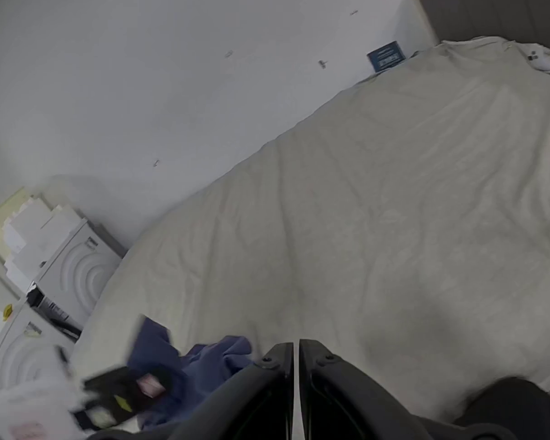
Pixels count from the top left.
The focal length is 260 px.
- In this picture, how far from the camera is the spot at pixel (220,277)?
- The photo places the spot at pixel (220,277) at a depth of 51.0cm.
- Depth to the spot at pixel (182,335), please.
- Relative to the camera, the spot at pixel (182,335) sits at a depth of 44.2cm.
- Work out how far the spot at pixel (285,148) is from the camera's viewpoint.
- The camera is separated from the spot at pixel (285,148) by 89.9cm.
